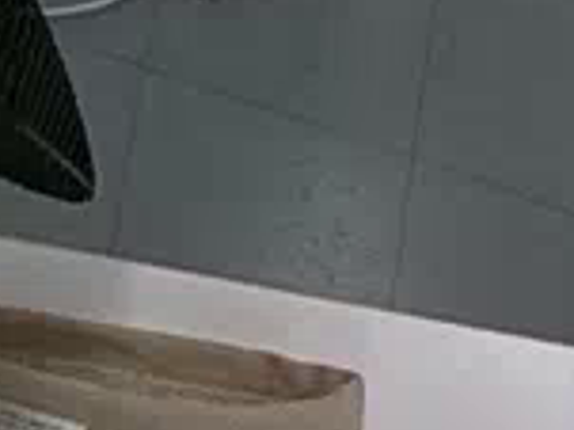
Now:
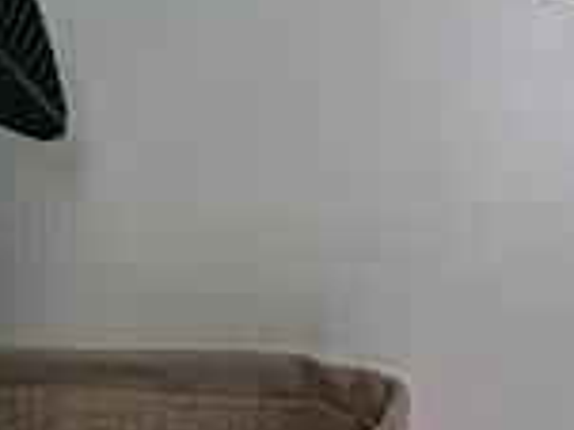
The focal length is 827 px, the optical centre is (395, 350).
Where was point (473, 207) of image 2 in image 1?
out of view
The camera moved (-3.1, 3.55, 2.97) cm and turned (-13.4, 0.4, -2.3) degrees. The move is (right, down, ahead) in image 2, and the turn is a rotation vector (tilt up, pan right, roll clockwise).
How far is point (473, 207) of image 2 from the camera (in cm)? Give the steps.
Same point in image 1: out of view, so can't triangulate
Depth ~ 26.1 cm
